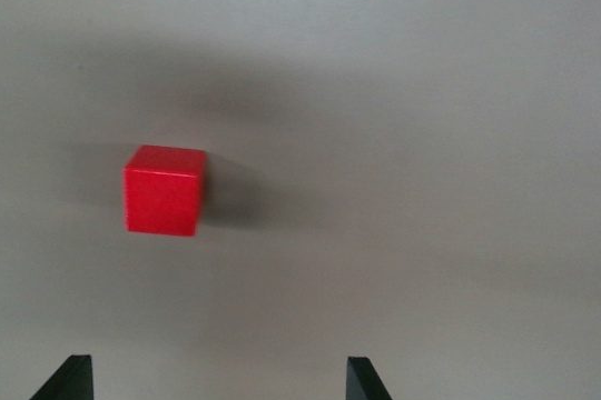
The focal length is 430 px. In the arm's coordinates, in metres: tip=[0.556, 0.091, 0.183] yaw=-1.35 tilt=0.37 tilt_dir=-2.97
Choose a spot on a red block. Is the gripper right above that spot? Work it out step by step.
Red block: at (164, 177)
Going straight down, the gripper lands at: (238, 176)
Error right in the image: about -0.047 m
Error up in the image: about 0.020 m
Image right, in the arm's axes = (cos(yaw), sin(yaw)) = (cos(-1.35), sin(-1.35)) = (0.219, -0.976)
Image up, in the arm's axes = (-sin(yaw), cos(yaw)) = (0.976, 0.219)
Move = error right * image right + error up * image up = -0.047 * (0.219, -0.976) + 0.020 * (0.976, 0.219) = (0.009, 0.050) m
Target = tip + move = (0.556, 0.091) + (0.009, 0.050) = (0.565, 0.141) m
Distance to move = sqrt(0.009^2 + 0.050^2) = 0.051 m
Lined up (within 0.02 m)? 0.051 >= 0.02, so no
